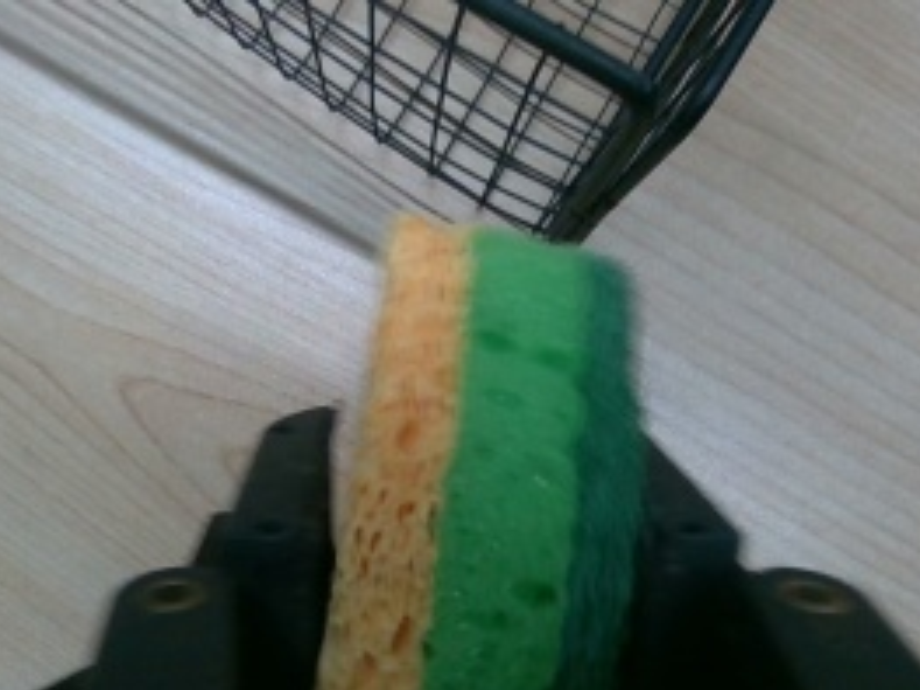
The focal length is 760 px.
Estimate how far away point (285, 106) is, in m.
0.175
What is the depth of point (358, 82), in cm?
17.4
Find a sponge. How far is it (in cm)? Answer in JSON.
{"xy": [494, 481], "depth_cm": 6.9}
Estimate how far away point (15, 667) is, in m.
0.170
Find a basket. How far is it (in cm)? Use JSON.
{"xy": [561, 127], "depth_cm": 17.1}
